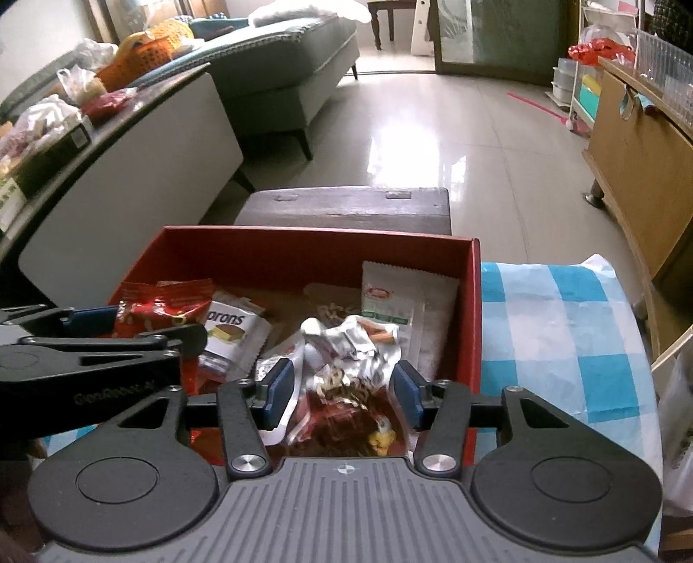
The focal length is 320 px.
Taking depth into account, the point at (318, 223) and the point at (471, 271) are 22.3 cm apart.
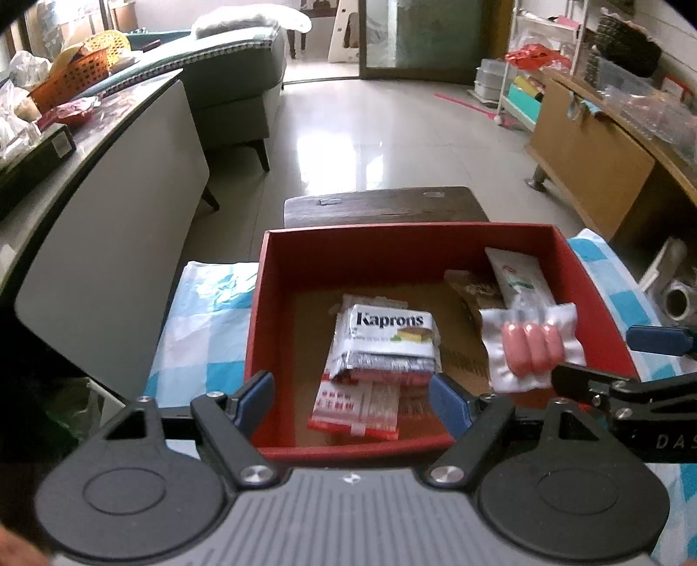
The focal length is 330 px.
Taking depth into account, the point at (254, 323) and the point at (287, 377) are 6.8 cm apart.
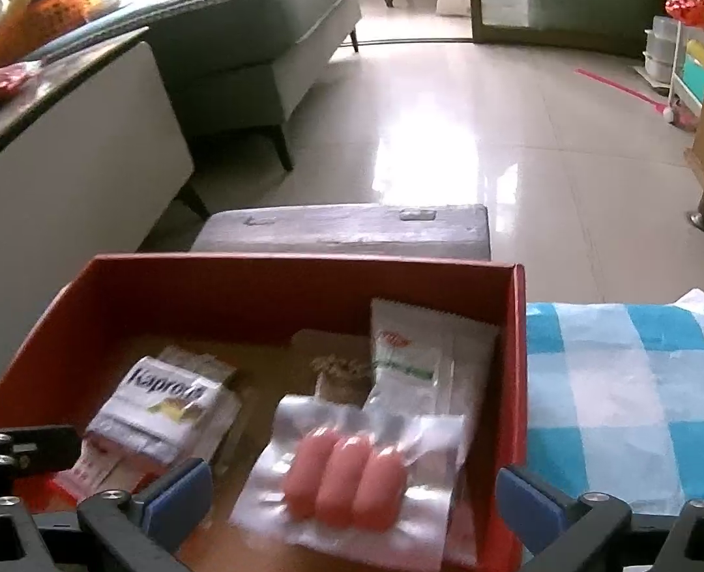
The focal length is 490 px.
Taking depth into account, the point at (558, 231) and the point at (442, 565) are 69.0 cm apart.
